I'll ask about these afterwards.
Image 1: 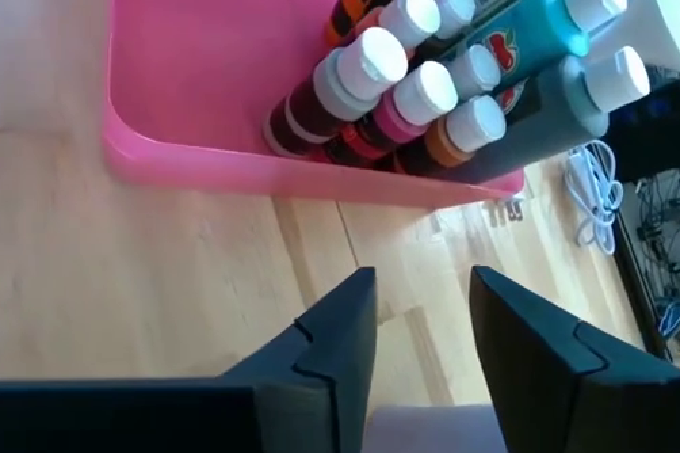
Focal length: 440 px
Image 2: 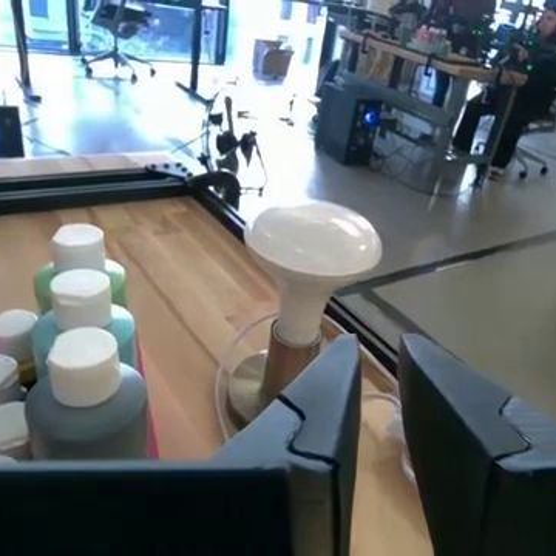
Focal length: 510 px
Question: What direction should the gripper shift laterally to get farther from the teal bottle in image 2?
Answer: right

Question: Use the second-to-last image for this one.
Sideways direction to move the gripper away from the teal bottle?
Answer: left

